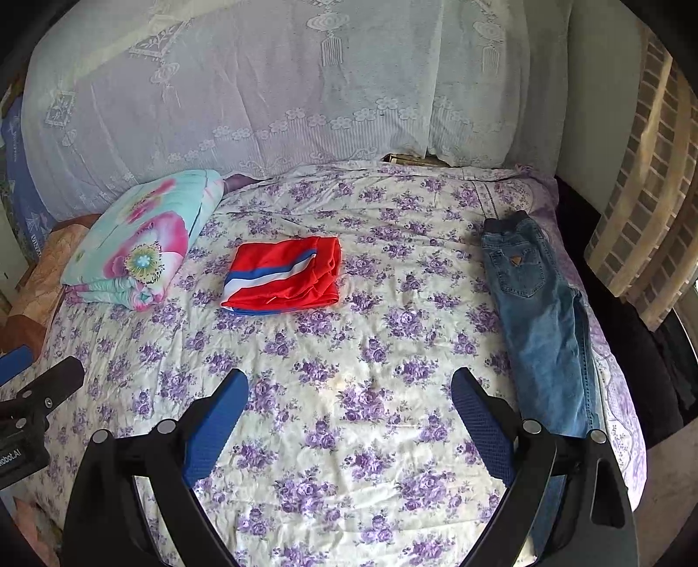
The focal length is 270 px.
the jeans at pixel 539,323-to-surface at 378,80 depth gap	2.9 inches
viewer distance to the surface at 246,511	9.9 inches
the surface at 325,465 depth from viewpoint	12.0 inches
